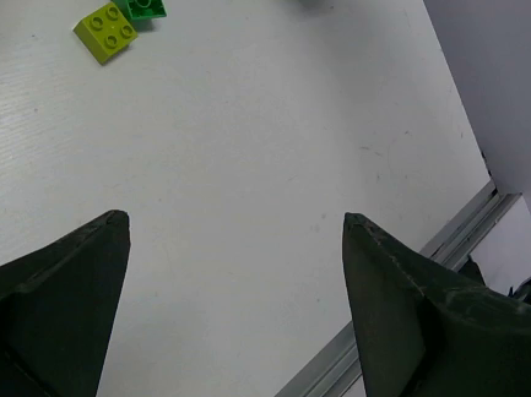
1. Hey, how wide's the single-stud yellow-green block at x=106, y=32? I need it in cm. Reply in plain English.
In reality, the single-stud yellow-green block at x=106, y=32 is 3.5 cm wide.
